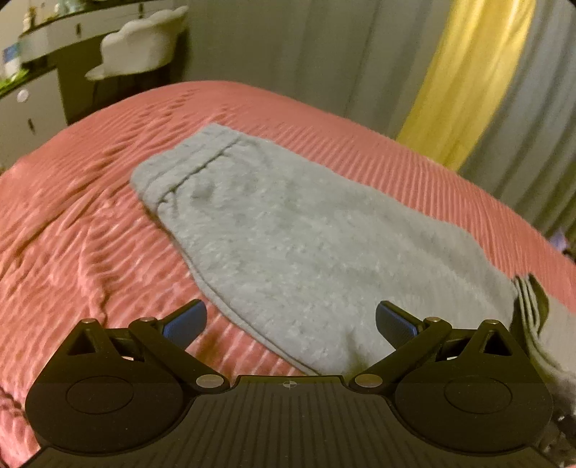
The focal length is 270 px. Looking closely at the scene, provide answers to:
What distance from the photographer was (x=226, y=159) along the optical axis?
26.1 cm

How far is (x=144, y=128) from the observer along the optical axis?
0.34 m

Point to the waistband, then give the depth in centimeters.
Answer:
(180, 161), 23.6 centimeters

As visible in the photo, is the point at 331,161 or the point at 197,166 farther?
the point at 331,161

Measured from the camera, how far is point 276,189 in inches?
10.70

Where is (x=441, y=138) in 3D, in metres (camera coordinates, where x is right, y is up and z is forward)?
(0.689, 0.482, 1.029)

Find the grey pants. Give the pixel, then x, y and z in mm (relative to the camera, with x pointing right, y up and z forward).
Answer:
(295, 237), at (3, 5, 253)

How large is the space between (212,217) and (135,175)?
0.09 m

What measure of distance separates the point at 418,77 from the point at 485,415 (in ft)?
4.04

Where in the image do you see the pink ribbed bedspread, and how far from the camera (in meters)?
(72, 233), 0.206 meters

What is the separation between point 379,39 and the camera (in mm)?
843

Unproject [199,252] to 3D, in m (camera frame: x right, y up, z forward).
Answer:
(-0.071, -0.007, 0.199)

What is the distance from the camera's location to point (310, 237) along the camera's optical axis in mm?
258

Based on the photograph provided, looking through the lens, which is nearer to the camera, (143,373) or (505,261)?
(143,373)

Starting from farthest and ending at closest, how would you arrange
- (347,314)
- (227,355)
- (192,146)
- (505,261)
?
(505,261), (192,146), (347,314), (227,355)

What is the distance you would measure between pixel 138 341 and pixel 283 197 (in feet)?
0.70

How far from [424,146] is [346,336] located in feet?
3.90

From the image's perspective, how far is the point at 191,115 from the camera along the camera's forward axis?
0.38 metres

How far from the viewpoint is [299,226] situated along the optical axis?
0.859 feet

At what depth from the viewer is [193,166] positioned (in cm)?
23.6
